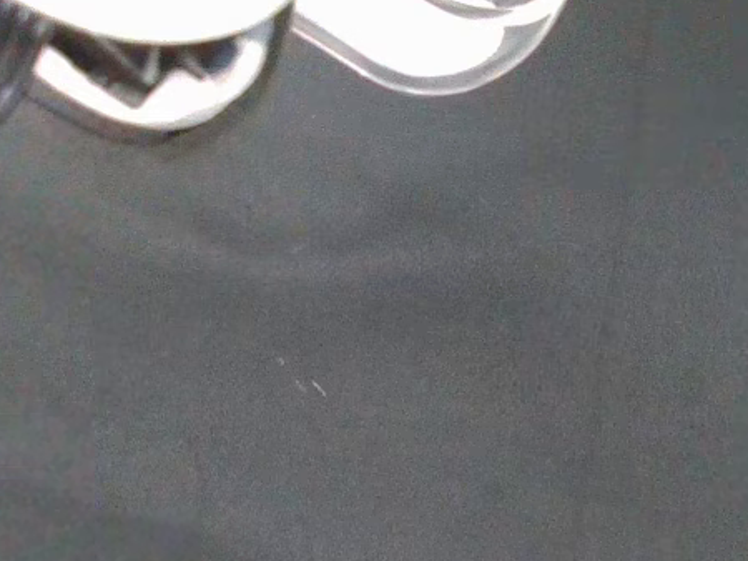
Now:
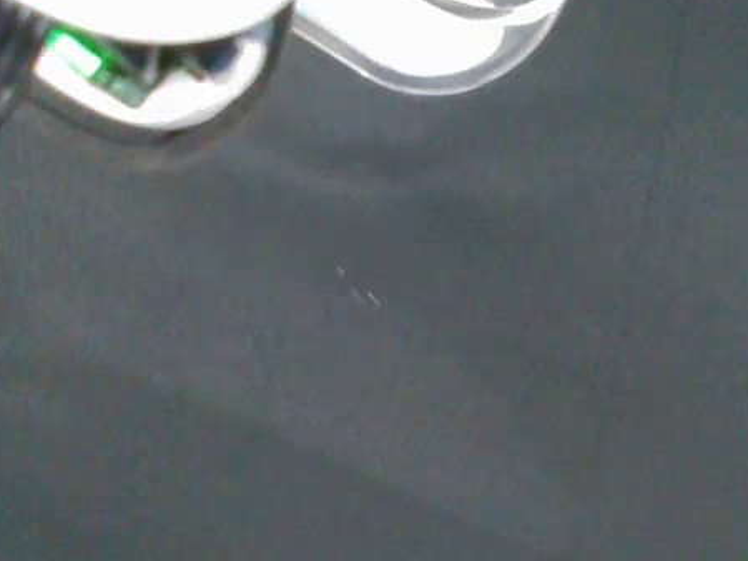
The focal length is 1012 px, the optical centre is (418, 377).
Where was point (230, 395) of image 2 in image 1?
[160, 504]
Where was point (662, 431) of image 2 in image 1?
[645, 510]
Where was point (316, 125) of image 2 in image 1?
[250, 210]
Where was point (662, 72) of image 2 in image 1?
[618, 134]
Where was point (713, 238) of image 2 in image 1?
[685, 301]
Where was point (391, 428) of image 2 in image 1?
[343, 528]
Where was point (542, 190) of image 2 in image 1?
[498, 262]
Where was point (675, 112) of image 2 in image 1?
[635, 173]
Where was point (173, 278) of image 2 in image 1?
[95, 382]
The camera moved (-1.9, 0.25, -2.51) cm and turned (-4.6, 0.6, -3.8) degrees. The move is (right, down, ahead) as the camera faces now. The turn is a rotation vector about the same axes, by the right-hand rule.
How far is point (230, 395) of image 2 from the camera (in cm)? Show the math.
Match in image 1: (160, 504)
Lens distortion: small
With the camera's turn undone = (160, 504) rotated by (4.6, -0.6, 3.8) degrees = (145, 405)
Shift in x = 145 - 230 = -85 px
Pixels from centre = 145 - 418 = -273 px
Depth = (focal length * move right - pixels from centre * move ahead) / shift = (1012 * (-1.9) - (-273) * (-2.51)) / (-85) = (-1922.8 - 685.23) / (-85) = -2608.03 / (-85) = 30.7 cm
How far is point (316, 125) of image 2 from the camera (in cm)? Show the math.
Match in image 1: (250, 210)
Lens distortion: small
With the camera's turn undone = (250, 210) rotated by (4.6, -0.6, 3.8) degrees = (250, 113)
Shift in x = 250 - 316 = -66 px
Pixels from centre = 250 - 418 = -168 px
Depth = (focal length * move right - pixels from centre * move ahead) / shift = (1012 * (-1.9) - (-168) * (-2.51)) / (-66) = (-1922.8 - 421.68) / (-66) = -2344.48 / (-66) = 35.5 cm
